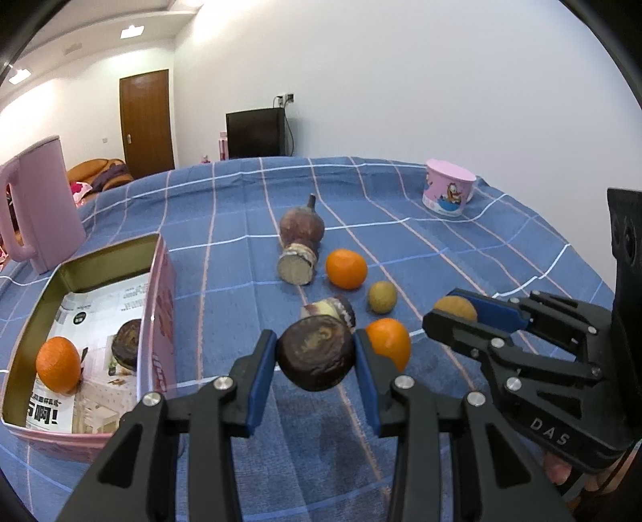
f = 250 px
1. Seen in the photo, is the pink cartoon cup at [449, 184] positioned left or right of the dark round fruit at [315, 350]?
right
2. Picture the camera frozen in place: which way must the pink tin at [143, 254] move to reach the horizontal centre of the image?
right
3. Down or up in the picture: which way must the pink cartoon cup at [449, 184] go to end up at the dark round fruit at [315, 350]?
down
4. In this wrist-camera image, is the pink tin at [143, 254] farther from the camera than the pink cartoon cup at [449, 184] or closer to it?
closer
5. Is the dark round fruit at [315, 350] too wide to fit between gripper fingers opened all the way to 8.2 centimeters?
No.
